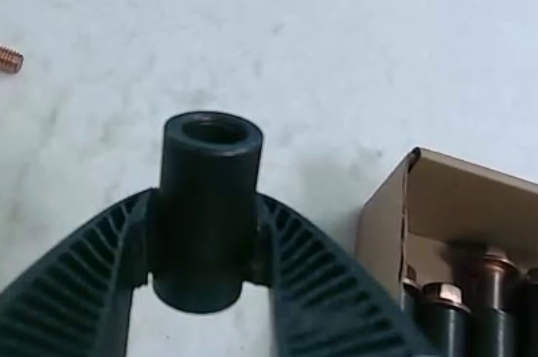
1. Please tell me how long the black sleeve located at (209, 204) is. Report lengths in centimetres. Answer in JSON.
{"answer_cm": 4.4}
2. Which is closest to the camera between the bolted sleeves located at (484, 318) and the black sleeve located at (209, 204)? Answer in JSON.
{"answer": "black sleeve"}
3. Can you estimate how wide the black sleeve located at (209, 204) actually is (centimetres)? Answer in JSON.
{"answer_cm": 2.1}
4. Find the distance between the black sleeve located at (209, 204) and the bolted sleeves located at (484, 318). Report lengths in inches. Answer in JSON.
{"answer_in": 6.2}
